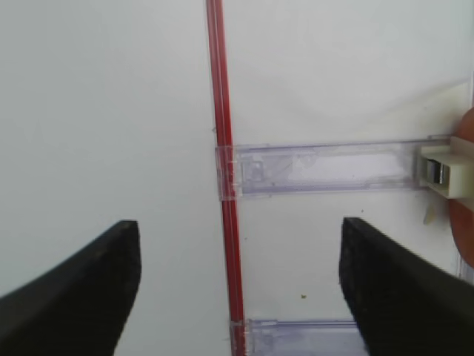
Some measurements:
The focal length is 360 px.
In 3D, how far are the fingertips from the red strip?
The gap is 0.16 m.
